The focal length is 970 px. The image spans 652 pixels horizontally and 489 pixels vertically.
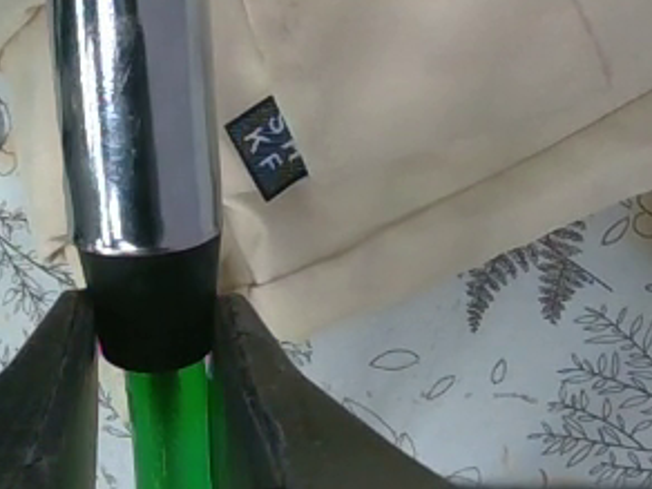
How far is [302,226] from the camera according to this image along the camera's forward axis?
0.242 metres

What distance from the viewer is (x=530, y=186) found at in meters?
0.235

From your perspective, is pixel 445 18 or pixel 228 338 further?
pixel 445 18

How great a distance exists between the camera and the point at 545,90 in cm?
21.7

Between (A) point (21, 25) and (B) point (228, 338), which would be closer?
(B) point (228, 338)

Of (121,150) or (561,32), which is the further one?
(561,32)

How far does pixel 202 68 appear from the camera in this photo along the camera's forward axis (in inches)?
5.01

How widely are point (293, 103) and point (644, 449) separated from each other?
12.1cm

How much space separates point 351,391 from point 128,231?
14.7cm

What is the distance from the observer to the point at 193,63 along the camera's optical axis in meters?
0.126

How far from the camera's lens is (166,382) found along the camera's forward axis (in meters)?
0.138

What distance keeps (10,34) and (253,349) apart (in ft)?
0.495

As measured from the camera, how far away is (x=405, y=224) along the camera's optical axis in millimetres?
242

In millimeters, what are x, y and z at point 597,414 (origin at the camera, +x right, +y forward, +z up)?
(65, 255, -42)

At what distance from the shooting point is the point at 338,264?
0.244 meters

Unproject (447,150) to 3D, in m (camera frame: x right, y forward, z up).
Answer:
(0.027, 0.231, 0.022)

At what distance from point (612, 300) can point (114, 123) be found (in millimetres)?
167

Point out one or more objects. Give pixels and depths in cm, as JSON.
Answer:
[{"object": "chrome lock barrel", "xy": [130, 106], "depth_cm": 12.3}, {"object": "black collar", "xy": [144, 286], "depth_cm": 13.0}]
